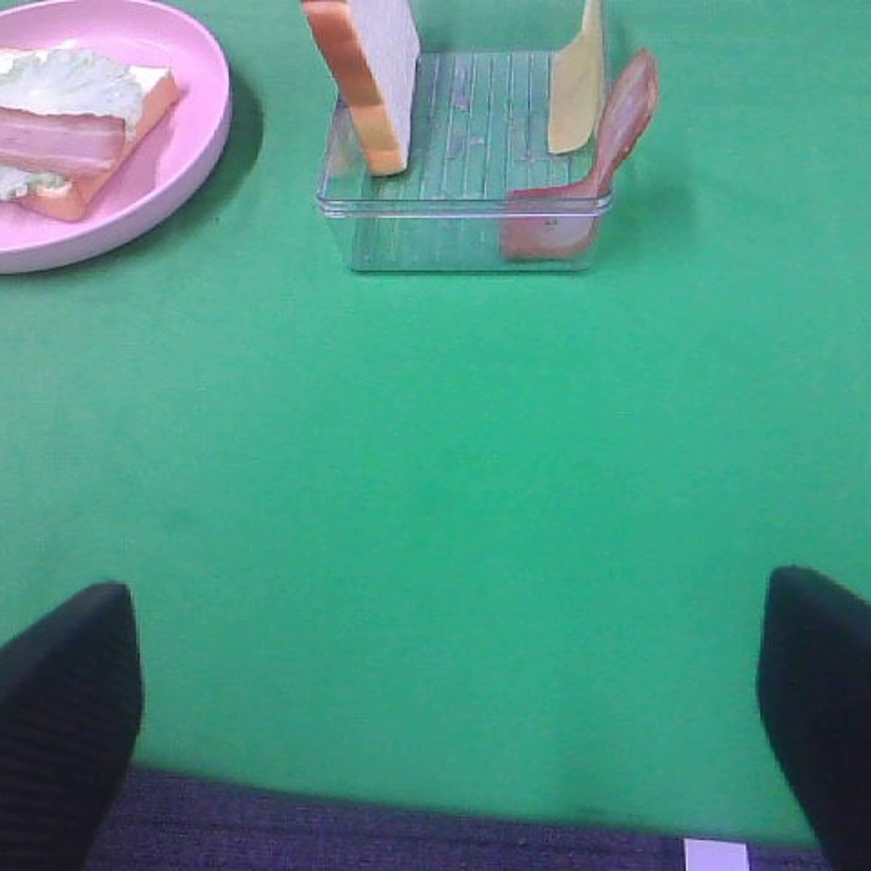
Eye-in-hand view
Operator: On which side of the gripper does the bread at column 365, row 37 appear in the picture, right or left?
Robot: left
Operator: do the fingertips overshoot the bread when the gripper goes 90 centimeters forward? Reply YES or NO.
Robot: YES
